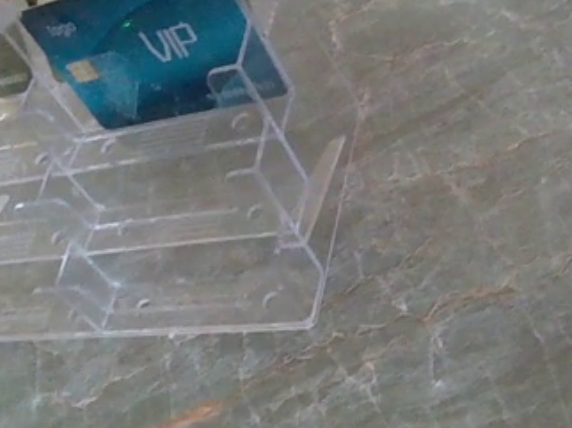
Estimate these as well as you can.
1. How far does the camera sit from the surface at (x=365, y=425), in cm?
21.5 cm
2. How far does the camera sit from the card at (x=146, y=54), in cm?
25.6 cm
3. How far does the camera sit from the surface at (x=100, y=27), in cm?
25.4 cm
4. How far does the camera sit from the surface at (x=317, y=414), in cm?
22.6 cm
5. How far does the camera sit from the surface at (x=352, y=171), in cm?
27.9 cm
